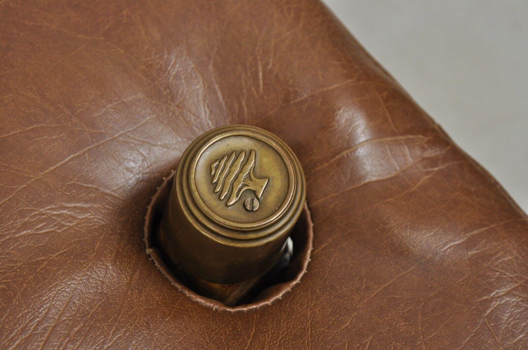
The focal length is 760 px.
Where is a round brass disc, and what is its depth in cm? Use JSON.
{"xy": [242, 178], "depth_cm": 22.8}
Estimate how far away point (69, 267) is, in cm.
23.8
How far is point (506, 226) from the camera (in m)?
0.27
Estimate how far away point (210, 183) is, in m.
0.23
